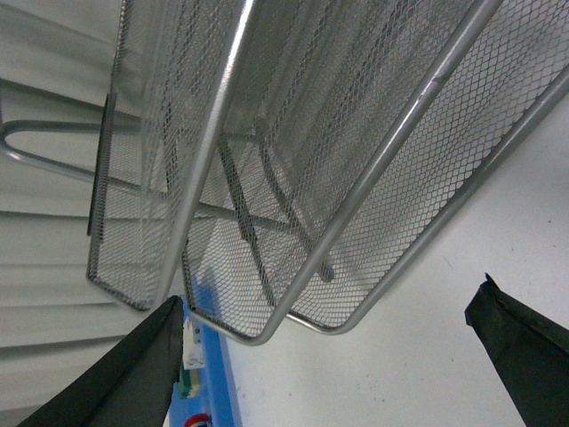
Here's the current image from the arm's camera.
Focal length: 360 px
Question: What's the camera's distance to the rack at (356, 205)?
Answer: The depth is 144mm.

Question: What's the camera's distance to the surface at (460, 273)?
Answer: The depth is 206mm.

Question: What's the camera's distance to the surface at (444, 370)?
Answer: The depth is 211mm.

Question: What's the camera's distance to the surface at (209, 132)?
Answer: The depth is 125mm.

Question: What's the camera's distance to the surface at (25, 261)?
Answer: The depth is 517mm.

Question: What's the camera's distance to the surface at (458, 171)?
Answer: The depth is 196mm.

